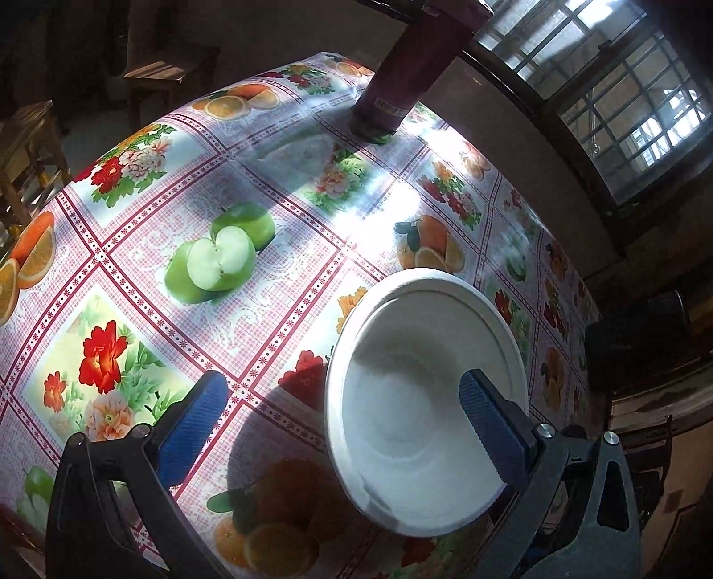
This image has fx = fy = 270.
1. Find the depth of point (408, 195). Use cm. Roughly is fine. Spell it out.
Twenty-six centimetres.
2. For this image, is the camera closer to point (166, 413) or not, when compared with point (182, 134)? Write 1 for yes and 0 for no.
1
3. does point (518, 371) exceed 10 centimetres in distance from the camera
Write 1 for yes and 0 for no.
1
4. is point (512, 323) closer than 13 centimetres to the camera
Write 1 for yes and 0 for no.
0
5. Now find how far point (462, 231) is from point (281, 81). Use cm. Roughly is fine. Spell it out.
Twenty-eight centimetres.
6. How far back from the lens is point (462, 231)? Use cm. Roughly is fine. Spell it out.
Twenty-eight centimetres.
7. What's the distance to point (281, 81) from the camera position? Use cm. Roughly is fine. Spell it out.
Twenty-five centimetres.
